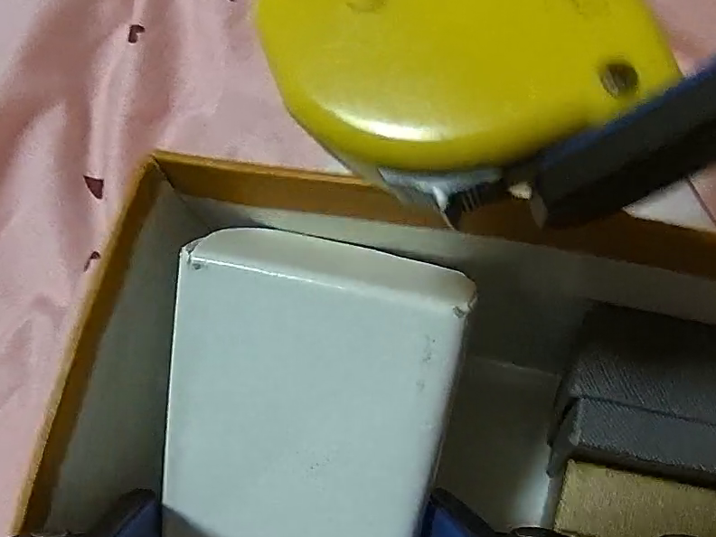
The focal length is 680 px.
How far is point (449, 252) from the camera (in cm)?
13.3
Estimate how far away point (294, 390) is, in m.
0.116
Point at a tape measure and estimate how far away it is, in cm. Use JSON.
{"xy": [456, 12], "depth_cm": 7.5}
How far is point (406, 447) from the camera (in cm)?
11.2
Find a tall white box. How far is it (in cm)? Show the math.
Pixel: (315, 428)
Edge pixels: (163, 453), (433, 475)
Size in the image = sqrt((433 - 163)**2 + (475 - 453)**2) = 271 px
True size ~ 5.1 cm
Depth = focal length * true size / size in the image = 680 * 5.1 / 271 = 12.8 cm
